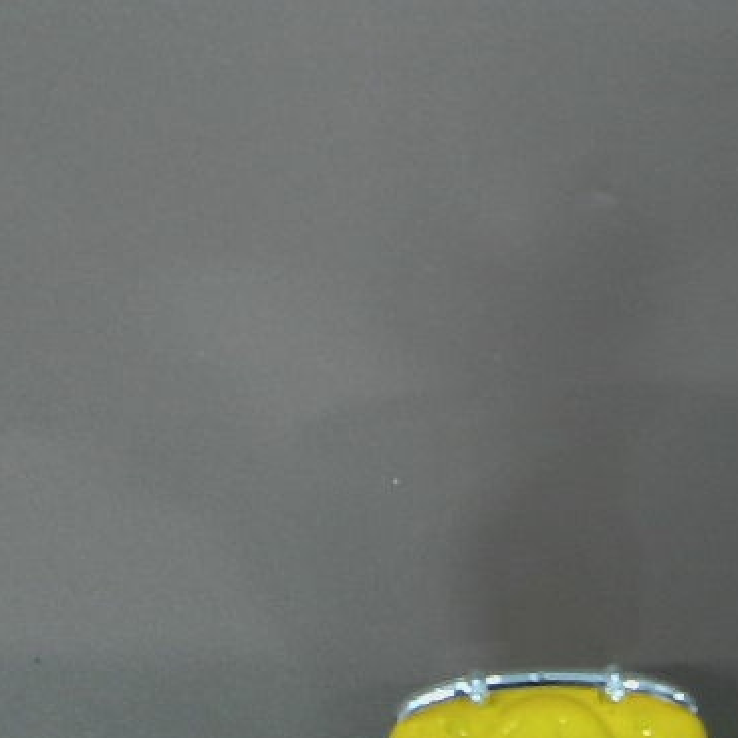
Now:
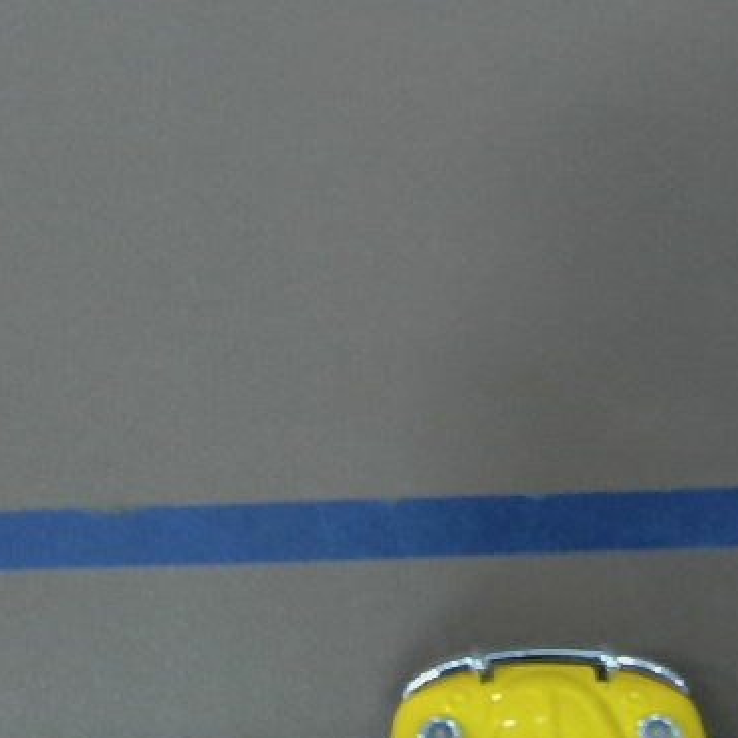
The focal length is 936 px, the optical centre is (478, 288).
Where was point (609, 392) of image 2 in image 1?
out of view
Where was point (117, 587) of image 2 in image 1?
out of view
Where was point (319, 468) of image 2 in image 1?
out of view
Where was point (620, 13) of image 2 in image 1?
[699, 503]
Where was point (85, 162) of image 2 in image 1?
[216, 636]
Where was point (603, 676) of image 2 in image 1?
moved
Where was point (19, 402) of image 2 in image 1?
out of view
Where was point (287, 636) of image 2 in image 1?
out of view
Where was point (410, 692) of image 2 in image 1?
moved
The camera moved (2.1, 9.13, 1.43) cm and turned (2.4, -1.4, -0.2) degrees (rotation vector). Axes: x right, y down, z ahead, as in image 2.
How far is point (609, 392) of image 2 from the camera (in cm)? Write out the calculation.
In image 1: out of view, so can't triangulate
Estimated depth ~ 15.7 cm
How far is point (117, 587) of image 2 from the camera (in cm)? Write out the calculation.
In image 1: out of view, so can't triangulate
Estimated depth ~ 15.9 cm
